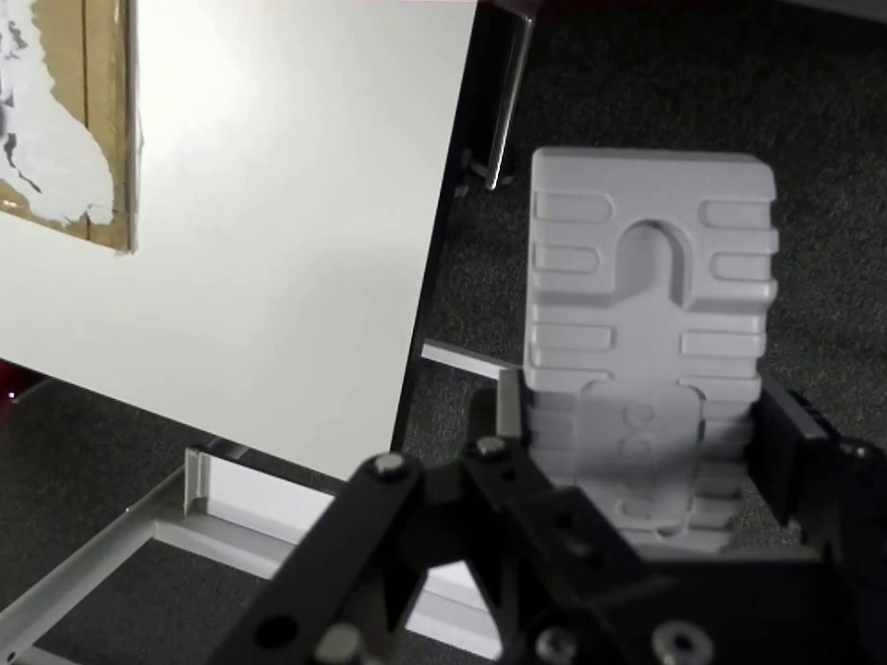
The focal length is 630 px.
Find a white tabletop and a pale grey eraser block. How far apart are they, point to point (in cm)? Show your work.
White tabletop: at (298, 231), depth ≈ 37.7 cm
Pale grey eraser block: at (649, 343), depth ≈ 14.7 cm
Offset across the image ≈ 17.0 cm
Depth offset = 37.7 - 14.7 = 23.0 cm
Distance = sqrt(offset across the image^2 + depth offset^2) = sqrt(17.0^2 + 23.0^2) = 28.6 cm
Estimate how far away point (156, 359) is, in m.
0.438
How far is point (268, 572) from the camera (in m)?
0.555
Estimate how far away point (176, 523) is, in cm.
56.4
